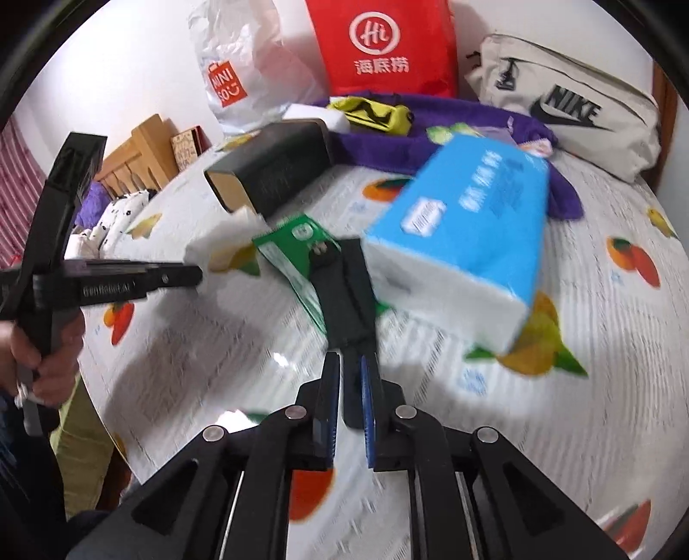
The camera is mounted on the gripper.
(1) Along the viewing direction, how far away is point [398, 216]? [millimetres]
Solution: 131
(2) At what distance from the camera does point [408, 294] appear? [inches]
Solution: 5.6
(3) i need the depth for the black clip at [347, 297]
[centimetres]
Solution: 16.6
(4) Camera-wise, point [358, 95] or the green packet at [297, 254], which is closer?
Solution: green packet at [297, 254]
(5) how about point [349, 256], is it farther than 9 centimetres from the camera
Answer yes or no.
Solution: yes
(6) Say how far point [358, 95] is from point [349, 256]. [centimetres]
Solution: 37.1
